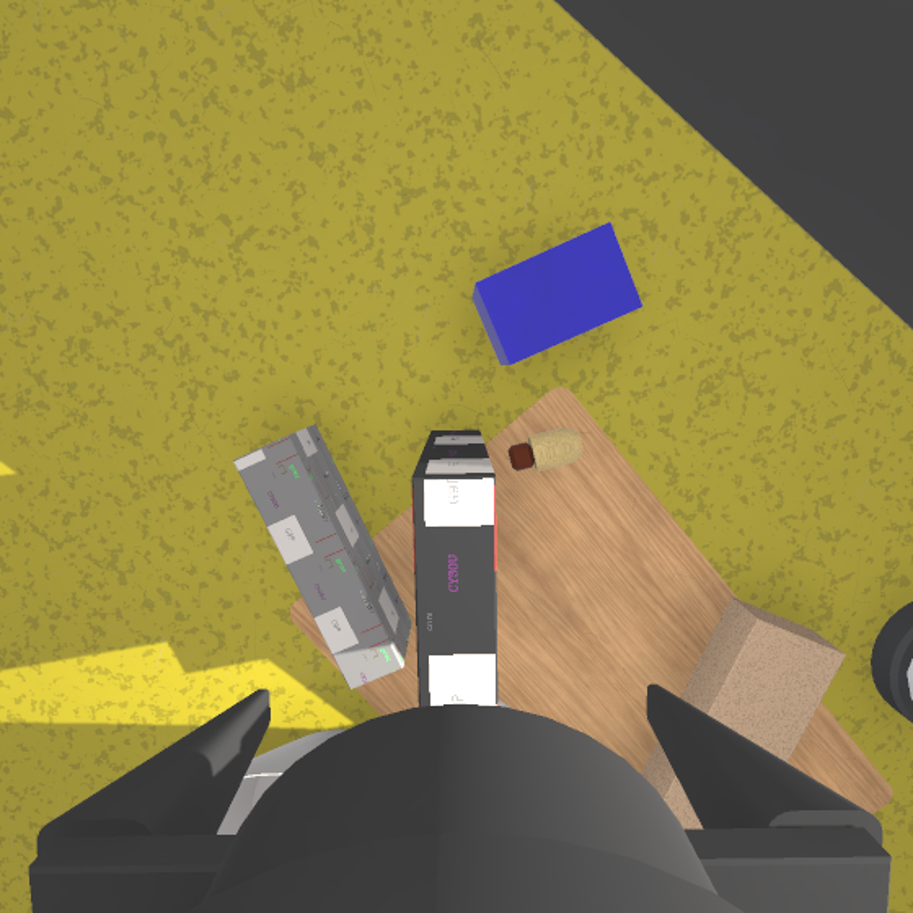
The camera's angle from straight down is 9°.
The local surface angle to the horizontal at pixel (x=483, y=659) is 0°.
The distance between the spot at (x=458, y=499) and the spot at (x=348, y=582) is 5 inches.
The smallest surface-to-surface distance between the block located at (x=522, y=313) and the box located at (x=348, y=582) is 5 inches.
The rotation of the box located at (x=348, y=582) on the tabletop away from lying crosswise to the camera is 66°.
